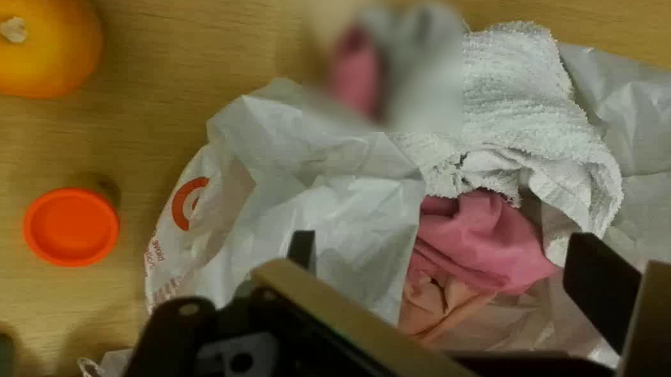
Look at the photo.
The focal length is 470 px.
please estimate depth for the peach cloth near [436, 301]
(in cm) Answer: 32.5 cm
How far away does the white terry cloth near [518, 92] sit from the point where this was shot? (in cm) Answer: 26.2 cm
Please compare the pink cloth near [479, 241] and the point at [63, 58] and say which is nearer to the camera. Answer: The point at [63, 58]
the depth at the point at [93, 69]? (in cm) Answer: 28.6 cm
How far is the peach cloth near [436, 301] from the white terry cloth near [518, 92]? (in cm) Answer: 15.2 cm
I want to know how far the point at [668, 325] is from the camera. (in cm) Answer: 9.3 cm
